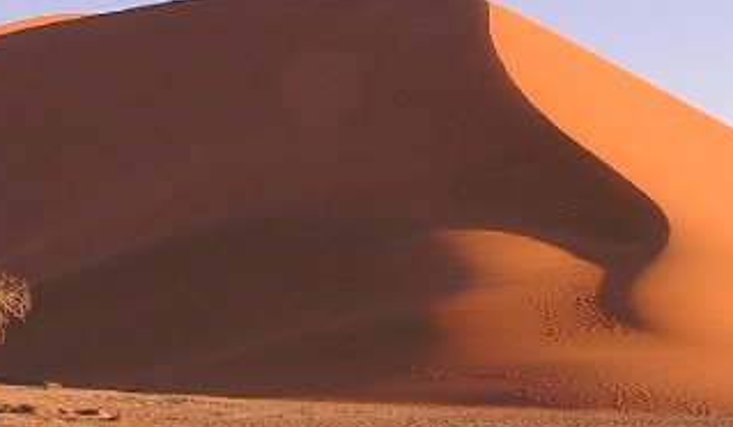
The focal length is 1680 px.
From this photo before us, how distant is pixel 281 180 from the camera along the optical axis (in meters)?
44.5

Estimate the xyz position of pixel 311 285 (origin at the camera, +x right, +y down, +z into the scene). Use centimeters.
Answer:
(-120, 157, 3652)

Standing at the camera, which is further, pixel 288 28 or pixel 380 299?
pixel 288 28

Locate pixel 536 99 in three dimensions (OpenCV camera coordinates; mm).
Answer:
(4720, -3159, 46578)

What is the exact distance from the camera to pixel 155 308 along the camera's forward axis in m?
37.4

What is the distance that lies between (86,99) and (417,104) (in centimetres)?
1583

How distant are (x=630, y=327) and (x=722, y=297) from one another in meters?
3.24

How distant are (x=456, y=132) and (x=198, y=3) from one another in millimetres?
26275

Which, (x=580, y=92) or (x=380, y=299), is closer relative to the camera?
(x=380, y=299)

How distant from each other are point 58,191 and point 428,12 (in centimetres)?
1567

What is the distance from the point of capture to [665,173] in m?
43.5

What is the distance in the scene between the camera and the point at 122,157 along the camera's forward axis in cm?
5237

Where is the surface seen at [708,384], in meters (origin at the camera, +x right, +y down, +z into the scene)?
(5.71, 2.86, 28.10)

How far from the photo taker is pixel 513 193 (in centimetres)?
4068

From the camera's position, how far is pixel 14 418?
71.6ft

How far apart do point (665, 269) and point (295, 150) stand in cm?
1500

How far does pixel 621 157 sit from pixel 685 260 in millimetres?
7884

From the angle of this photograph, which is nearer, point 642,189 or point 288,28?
point 642,189

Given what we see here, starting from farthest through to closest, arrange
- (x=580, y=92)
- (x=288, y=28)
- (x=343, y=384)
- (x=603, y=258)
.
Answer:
1. (x=288, y=28)
2. (x=580, y=92)
3. (x=603, y=258)
4. (x=343, y=384)

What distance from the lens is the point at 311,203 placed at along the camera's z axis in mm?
41900

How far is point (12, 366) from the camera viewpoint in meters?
36.3

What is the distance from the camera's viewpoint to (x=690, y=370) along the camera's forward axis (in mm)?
28833

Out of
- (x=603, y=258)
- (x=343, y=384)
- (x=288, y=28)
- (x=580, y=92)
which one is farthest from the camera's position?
(x=288, y=28)
